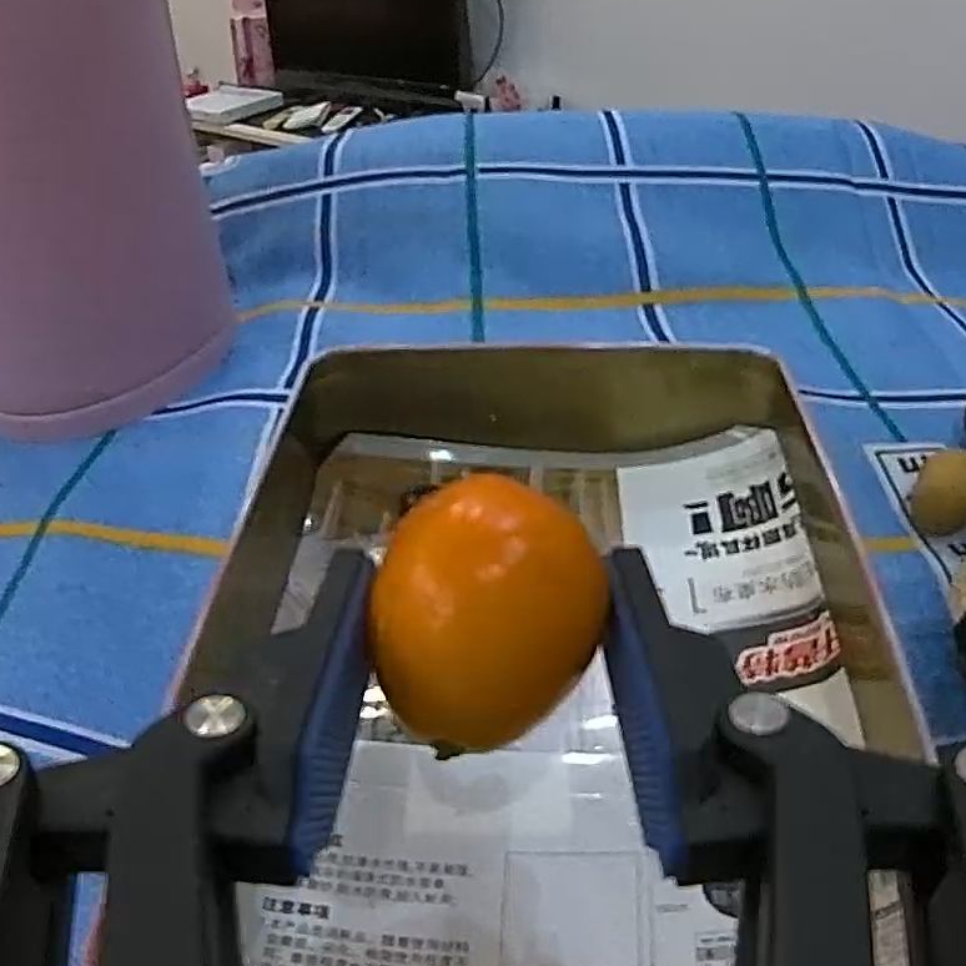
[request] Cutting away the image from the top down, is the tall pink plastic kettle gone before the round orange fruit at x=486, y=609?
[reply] yes
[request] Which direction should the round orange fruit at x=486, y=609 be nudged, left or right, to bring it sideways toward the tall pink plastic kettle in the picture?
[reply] left
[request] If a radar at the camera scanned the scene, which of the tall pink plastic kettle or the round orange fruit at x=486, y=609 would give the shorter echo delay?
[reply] the round orange fruit
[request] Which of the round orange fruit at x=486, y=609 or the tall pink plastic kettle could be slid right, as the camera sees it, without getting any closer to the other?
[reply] the round orange fruit
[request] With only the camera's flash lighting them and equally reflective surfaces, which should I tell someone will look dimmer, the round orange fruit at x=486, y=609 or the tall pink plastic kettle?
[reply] the tall pink plastic kettle
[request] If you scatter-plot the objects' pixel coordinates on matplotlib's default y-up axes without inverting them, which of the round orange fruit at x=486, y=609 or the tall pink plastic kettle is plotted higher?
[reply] the round orange fruit
